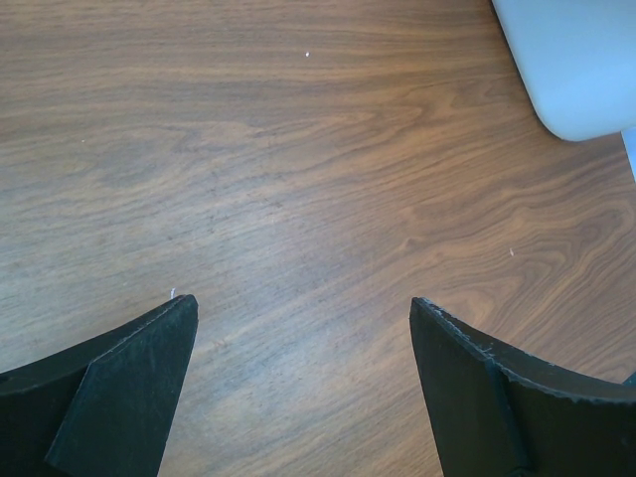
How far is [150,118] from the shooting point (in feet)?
0.861

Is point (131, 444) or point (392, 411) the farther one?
point (392, 411)

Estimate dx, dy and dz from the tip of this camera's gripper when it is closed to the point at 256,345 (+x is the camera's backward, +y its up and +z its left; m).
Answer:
(-0.129, -0.050, 0.040)

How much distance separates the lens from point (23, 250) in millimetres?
224

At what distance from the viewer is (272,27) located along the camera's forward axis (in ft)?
1.016

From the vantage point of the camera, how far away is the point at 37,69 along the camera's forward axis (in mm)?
237

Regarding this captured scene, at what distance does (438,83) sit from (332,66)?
11.9 centimetres

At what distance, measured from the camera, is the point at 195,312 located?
14.8 centimetres

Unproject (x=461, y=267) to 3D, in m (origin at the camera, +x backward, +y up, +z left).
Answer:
(-0.370, -0.025, -0.131)

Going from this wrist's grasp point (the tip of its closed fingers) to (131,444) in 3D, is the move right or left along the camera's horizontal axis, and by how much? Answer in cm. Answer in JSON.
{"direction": "left", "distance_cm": 4.0}

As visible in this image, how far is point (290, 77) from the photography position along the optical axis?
31.2cm

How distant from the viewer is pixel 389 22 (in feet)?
1.192

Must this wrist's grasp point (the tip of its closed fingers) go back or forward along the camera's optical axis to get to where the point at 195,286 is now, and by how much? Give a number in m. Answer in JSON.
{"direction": "forward", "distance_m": 0.115}

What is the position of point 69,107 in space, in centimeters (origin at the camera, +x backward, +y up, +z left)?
(-24.2, 8.5, 16.1)

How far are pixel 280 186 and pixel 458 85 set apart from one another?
0.229 meters

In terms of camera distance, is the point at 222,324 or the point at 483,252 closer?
the point at 222,324

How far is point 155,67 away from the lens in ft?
0.877

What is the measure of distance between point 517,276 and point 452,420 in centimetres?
34.5

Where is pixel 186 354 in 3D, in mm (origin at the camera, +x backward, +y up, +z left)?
(-136, -40, 49)

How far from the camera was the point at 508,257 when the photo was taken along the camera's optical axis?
15.74 inches

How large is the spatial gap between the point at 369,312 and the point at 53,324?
21.9 cm

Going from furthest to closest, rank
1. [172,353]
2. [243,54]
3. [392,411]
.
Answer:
[392,411] > [243,54] > [172,353]

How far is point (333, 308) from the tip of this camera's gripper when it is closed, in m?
0.162

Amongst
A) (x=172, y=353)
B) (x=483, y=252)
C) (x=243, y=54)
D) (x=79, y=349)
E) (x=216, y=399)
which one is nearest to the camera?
(x=79, y=349)

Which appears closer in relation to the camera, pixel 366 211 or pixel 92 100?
pixel 92 100

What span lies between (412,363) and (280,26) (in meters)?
0.303

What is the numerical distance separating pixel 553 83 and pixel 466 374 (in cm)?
42.2
